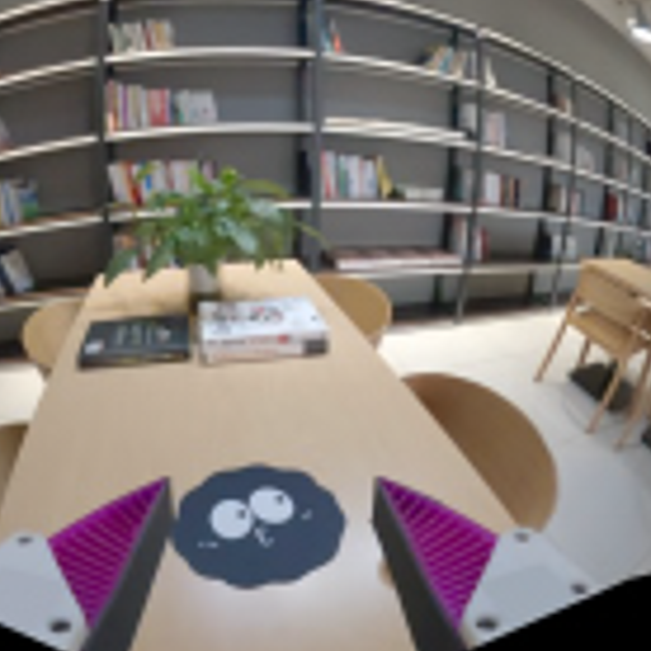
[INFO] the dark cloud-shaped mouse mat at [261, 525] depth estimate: 47.4 centimetres
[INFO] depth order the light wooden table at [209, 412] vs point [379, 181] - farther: point [379, 181]
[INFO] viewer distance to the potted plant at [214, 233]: 88.3 centimetres
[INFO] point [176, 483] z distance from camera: 52.2 centimetres
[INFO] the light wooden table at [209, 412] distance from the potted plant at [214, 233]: 41.5 centimetres
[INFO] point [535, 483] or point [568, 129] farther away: point [568, 129]
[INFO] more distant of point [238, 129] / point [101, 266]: point [101, 266]
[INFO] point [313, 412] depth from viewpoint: 70.4 centimetres
